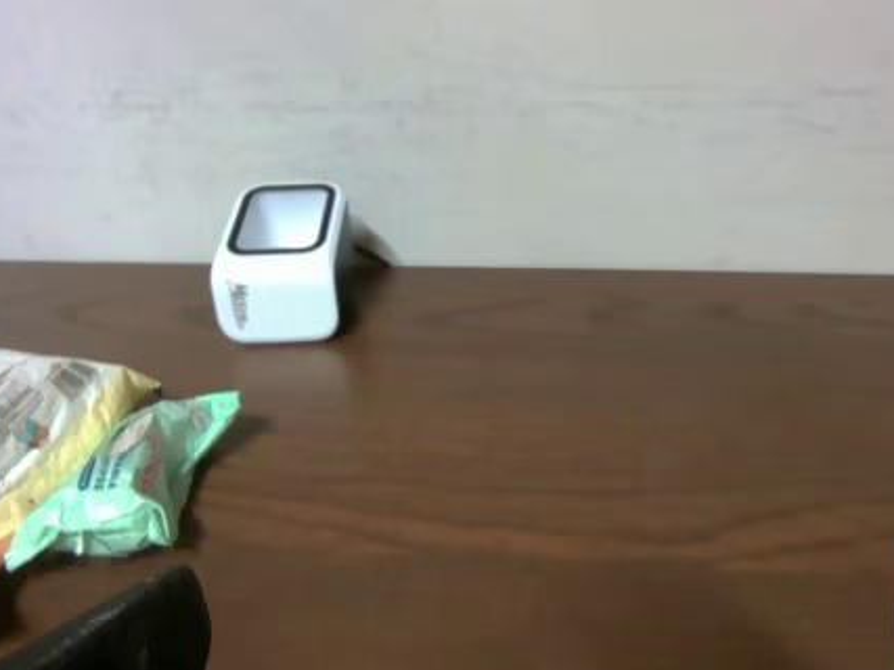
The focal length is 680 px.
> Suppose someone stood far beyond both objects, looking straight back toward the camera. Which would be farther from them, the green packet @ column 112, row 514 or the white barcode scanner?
the green packet
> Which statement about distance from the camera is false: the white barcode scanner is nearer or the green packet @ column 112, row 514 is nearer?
the white barcode scanner is nearer
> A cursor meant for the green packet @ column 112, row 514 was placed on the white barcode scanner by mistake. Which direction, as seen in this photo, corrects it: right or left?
left
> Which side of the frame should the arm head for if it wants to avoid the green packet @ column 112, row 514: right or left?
right
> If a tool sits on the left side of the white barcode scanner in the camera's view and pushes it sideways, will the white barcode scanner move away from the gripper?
no
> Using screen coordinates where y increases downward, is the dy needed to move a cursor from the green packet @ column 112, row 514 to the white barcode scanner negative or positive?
negative
